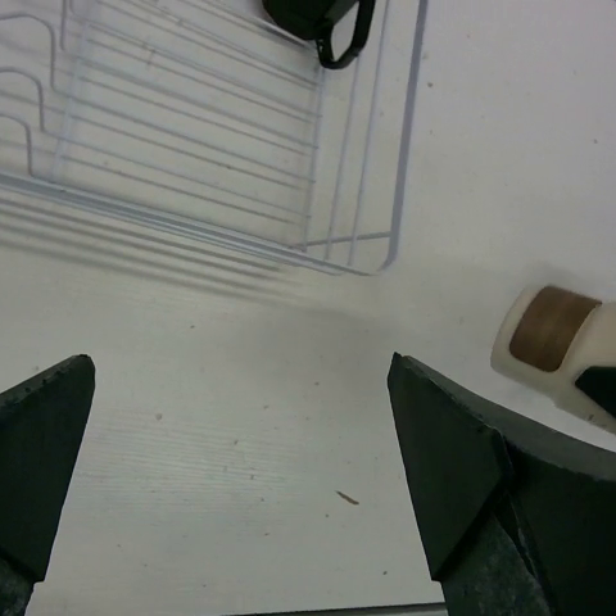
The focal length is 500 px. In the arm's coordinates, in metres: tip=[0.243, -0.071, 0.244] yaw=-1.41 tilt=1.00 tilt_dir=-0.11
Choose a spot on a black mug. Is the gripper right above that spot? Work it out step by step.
Black mug: pixel (309, 19)
Spot straight below the gripper: (123, 377)
Offset right in the picture ≈ 0.129 m
Offset up in the picture ≈ 0.284 m
Picture right, in the arm's axes = (cos(yaw), sin(yaw)) = (cos(-1.41), sin(-1.41)) = (0.160, -0.987)
Picture up, in the arm's axes = (-sin(yaw), cos(yaw)) = (0.987, 0.160)
Move = offset right · picture right + offset up · picture up = 0.129 · (0.160, -0.987) + 0.284 · (0.987, 0.160) = (0.301, -0.082) m
Goal = tip + move = (0.243, -0.071) + (0.301, -0.082) = (0.544, -0.153) m
Length of the move = √(0.301² + (-0.082)²) = 0.312 m
Lined up (within 0.02 m)? 0.312 ≥ 0.02, so no
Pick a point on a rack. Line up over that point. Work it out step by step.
Rack: pixel (184, 118)
Spot straight below the gripper: (123, 377)
Offset right in the picture ≈ 0.038 m
Offset up in the picture ≈ 0.199 m
Picture right, in the arm's axes = (cos(yaw), sin(yaw)) = (cos(-1.41), sin(-1.41)) = (0.160, -0.987)
Picture up, in the arm's axes = (-sin(yaw), cos(yaw)) = (0.987, 0.160)
Move = offset right · picture right + offset up · picture up = 0.038 · (0.160, -0.987) + 0.199 · (0.987, 0.160) = (0.202, -0.006) m
Goal = tip + move = (0.243, -0.071) + (0.202, -0.006) = (0.445, -0.077) m
Length of the move = √(0.202² + (-0.006)²) = 0.202 m
Lined up already (within 0.02 m)? 0.202 ≥ 0.02, so no
